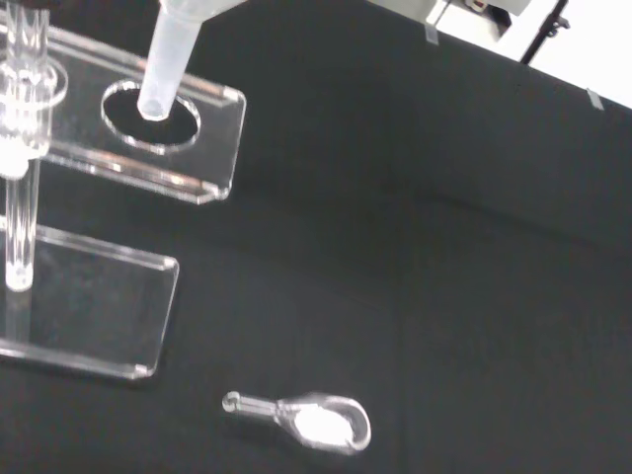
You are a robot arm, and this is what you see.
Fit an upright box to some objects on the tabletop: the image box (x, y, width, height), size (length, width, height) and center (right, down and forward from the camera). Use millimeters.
clear plastic scoop: [222, 392, 149, 63]; [104, 30, 23]; [-12, 126, 419] mm

